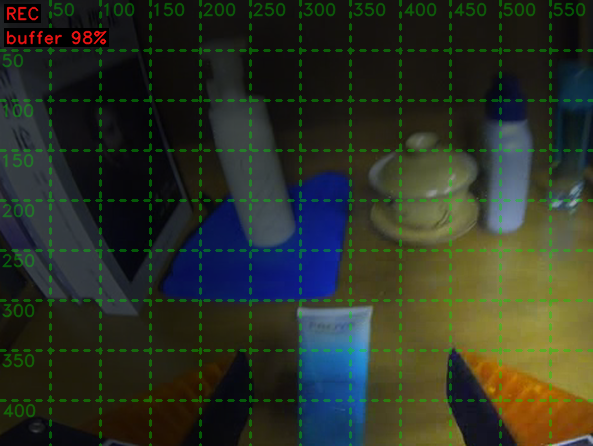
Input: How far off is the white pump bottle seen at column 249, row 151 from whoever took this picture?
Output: 289 millimetres
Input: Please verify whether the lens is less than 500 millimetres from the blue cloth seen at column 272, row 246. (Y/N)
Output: Y
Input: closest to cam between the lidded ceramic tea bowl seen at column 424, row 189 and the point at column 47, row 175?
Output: the point at column 47, row 175
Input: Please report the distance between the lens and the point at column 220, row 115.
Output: 279 millimetres
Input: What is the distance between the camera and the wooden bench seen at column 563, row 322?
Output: 217 millimetres
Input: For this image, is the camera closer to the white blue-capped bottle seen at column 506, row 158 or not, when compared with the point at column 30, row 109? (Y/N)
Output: N
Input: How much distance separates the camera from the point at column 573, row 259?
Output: 261 millimetres
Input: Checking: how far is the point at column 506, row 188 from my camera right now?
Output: 279 millimetres
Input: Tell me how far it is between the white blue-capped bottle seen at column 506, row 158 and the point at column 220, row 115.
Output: 206 millimetres
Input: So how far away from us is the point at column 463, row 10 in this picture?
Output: 298 millimetres
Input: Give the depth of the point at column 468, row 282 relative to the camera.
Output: 272 millimetres
